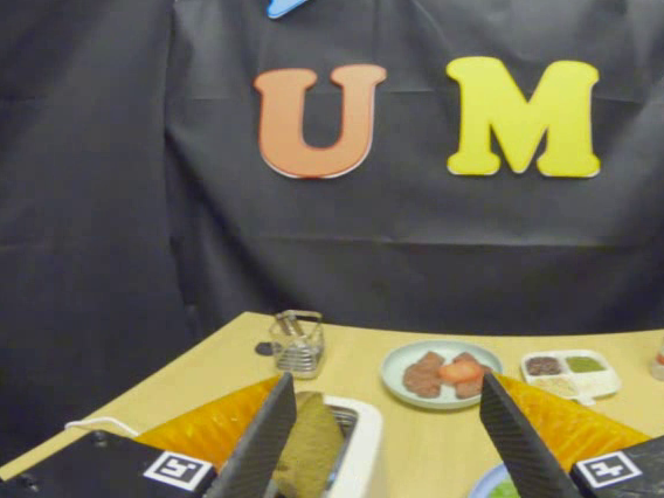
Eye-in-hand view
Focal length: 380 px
Q1. What's the distance from my viewpoint to the surface at [291, 81]? Use centimetres.
A1. 83.6

Q2. What's the distance from my viewpoint to the surface at [588, 92]? Use centimetres.
A2. 64.0

Q3. What's the distance from my viewpoint to the surface at [527, 137]? Use centimetres.
A3. 71.7

Q4. What's the distance from my viewpoint to the surface at [481, 207]? Use centimetres.
A4. 78.2

